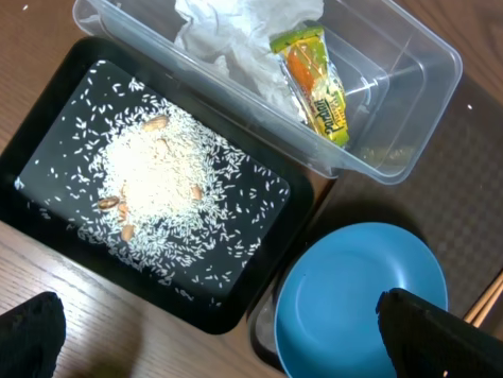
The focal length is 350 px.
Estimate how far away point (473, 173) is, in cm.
42.9
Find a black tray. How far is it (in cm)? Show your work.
Pixel: (23, 211)
Endpoints: (30, 113), (280, 260)
Apparent span = sqrt((280 - 30)**2 + (260 - 113)**2) = 290 px
Physical span ~ 29.7 cm
Distance = focal length * physical span / apparent span = 350 * 29.7 / 290 = 35.8 cm
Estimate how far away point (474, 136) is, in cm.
42.6
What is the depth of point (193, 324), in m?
0.366
